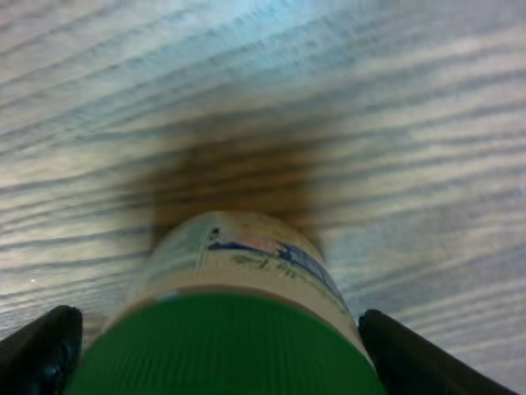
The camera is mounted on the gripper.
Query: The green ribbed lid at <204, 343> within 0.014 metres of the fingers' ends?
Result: no
